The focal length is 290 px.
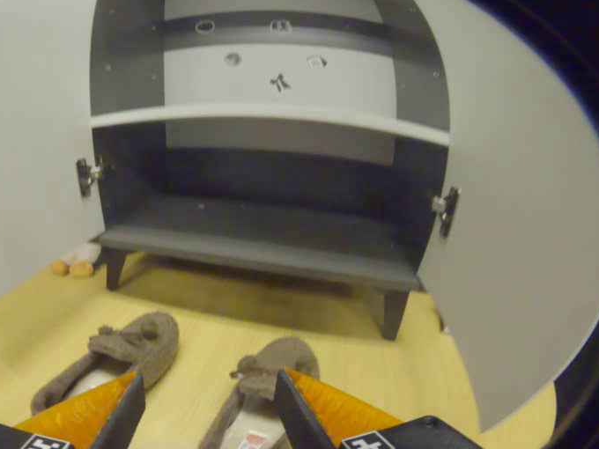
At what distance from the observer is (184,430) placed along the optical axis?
0.620 ft

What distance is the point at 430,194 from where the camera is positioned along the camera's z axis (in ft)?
1.130

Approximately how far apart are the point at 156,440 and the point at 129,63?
0.637 m

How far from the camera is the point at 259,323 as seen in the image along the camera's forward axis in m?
0.378

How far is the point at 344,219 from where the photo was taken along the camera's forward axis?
516 millimetres

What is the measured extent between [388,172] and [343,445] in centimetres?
55.0

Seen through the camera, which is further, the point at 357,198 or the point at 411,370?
the point at 357,198

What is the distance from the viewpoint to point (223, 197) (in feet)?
1.864

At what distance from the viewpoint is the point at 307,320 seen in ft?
1.320

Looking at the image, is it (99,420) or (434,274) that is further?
(434,274)

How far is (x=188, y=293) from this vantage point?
417 mm

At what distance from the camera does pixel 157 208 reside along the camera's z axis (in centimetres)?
46.7

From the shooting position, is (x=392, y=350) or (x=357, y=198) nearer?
(x=392, y=350)

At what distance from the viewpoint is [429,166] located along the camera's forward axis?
1.136 feet

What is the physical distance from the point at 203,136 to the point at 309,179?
0.789 ft

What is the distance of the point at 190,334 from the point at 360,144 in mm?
487

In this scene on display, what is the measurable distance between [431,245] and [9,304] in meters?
0.675

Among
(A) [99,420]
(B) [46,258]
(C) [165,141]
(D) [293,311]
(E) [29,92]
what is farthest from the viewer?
(C) [165,141]

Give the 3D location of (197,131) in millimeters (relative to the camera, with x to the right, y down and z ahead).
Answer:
(-197, -230, 541)

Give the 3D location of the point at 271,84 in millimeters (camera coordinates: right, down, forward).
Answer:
(-29, -335, 525)

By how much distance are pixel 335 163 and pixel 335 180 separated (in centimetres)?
4.0

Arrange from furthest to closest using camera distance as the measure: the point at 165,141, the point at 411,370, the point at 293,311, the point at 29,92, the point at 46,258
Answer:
the point at 165,141 > the point at 293,311 > the point at 411,370 > the point at 46,258 > the point at 29,92

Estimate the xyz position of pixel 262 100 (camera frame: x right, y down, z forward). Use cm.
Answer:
(-5.5, -29.6, 54.1)
